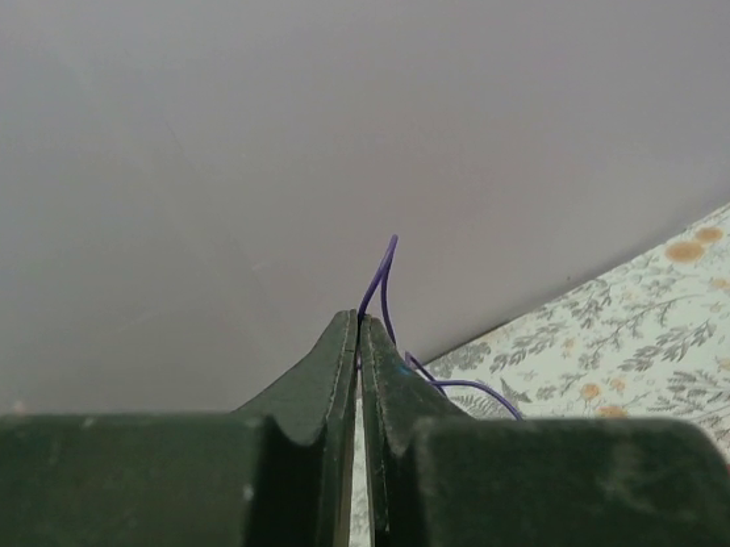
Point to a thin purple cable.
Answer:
(386, 274)

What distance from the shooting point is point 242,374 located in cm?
58.3

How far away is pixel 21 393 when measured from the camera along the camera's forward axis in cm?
52.4

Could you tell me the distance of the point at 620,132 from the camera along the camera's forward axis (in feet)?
1.855

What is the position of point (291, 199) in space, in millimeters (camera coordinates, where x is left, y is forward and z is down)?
(71, 499, -72)

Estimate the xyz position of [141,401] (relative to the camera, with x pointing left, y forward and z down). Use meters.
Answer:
(0.246, 0.566, 0.141)

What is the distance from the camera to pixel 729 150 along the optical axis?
0.621 m

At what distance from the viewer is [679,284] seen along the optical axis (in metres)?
0.586

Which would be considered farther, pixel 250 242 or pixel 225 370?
pixel 225 370

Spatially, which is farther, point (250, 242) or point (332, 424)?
point (250, 242)

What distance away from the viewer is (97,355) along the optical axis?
0.525 meters

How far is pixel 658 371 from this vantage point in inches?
20.19

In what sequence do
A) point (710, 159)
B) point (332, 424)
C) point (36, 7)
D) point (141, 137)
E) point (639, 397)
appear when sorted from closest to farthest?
point (332, 424) → point (36, 7) → point (141, 137) → point (639, 397) → point (710, 159)

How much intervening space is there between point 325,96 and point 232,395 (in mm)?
347

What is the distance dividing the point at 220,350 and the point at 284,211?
0.570 ft

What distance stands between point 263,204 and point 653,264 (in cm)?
47.1

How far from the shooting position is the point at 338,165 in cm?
49.6

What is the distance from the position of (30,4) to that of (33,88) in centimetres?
6.1
